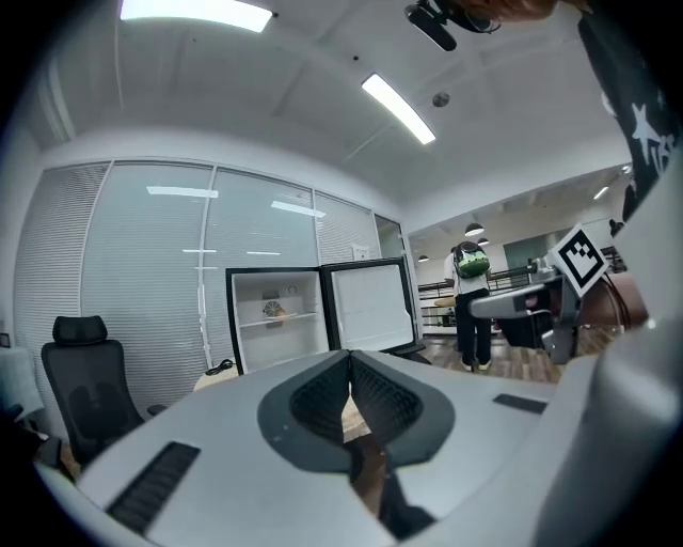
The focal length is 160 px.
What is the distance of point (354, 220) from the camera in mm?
2233

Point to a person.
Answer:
[472,299]

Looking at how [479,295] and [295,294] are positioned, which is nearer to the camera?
[295,294]

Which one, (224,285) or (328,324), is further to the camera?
(224,285)

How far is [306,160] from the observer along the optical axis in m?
1.877

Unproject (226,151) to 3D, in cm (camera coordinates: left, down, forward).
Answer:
(120.7, -127.0, 122.3)

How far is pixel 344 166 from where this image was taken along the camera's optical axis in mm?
2334

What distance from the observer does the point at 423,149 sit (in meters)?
2.476

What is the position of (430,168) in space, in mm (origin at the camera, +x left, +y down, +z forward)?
(-1754, -2088, 2649)

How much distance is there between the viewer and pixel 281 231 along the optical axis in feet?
4.932

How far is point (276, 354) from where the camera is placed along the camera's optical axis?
29.72 inches

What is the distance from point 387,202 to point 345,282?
108.32 inches

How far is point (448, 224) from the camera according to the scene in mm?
2742

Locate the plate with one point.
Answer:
(287, 316)

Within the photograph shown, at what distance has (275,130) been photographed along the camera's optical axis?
1630mm

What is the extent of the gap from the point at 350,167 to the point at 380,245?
143.1cm

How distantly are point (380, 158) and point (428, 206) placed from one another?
1350mm

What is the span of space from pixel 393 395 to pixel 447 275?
1.913m

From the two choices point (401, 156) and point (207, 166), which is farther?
point (401, 156)
